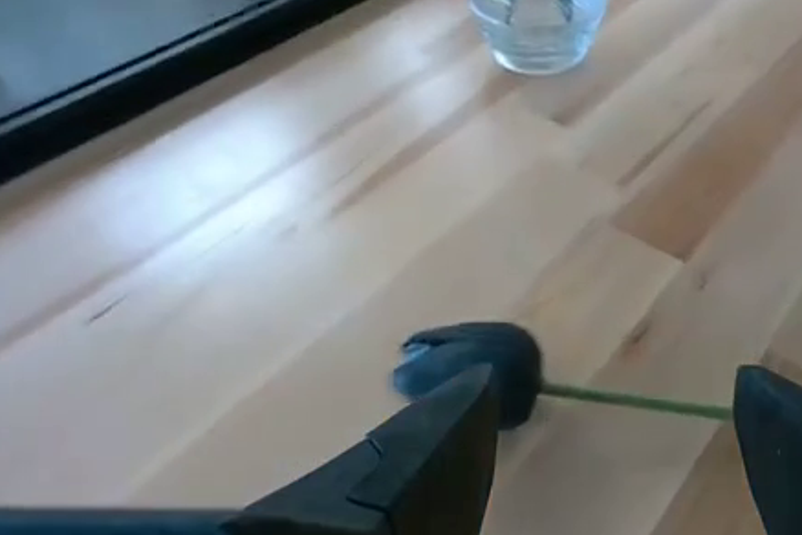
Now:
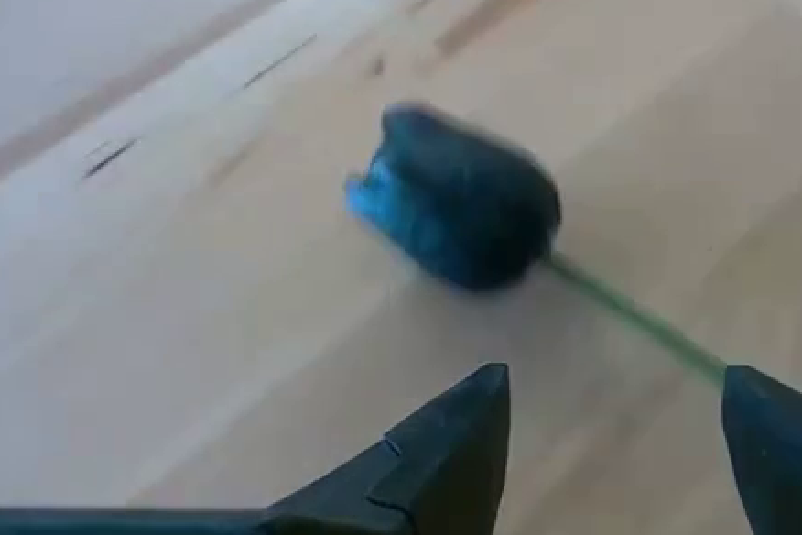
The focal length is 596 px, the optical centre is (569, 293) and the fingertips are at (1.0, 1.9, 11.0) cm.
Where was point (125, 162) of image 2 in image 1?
[118, 310]
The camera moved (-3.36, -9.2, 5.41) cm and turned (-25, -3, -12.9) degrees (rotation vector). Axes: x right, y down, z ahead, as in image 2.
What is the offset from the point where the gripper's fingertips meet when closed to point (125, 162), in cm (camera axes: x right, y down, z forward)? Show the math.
In image 1: (118, 310)
Lens distortion: small
Corrected for the turn = (118, 310) rotated by (25, 3, 12.9) degrees = (151, -70)
Parallax in y = -70 - 162 = -232 px
Pixels from centre = -70 - 293 = -363 px
Depth = (focal length * move down - pixels from centre * move ahead) / parallax = (596 * (-9.2) - (-363) * 5.41) / (-232) = (-5483.2 - (-1963.83)) / (-232) = -3519.37 / (-232) = 15.2 cm
Right of the camera: about -11.5 cm
Down from the camera: about -3.4 cm
From the fingertips = (right, down, depth) - fingertips = (-11.5, -3.4, 15.2) - (1.0, 1.9, 11.0) = (-12.5, -5.3, 4.2) cm
If I closed now, would that point be between the fingertips? no
